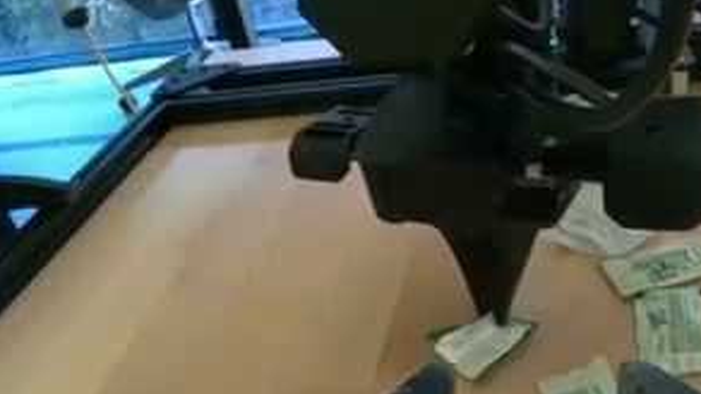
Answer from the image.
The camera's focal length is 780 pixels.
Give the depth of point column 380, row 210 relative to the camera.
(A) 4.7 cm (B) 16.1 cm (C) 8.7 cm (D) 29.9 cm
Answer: D
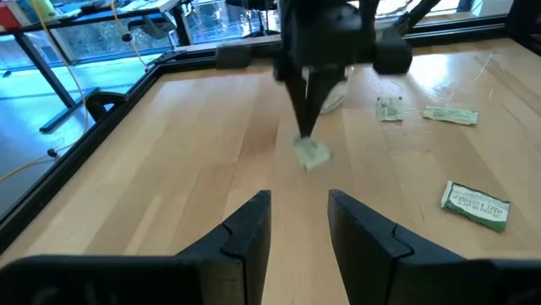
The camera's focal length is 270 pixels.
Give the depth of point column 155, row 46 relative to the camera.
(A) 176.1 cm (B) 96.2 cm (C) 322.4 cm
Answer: C
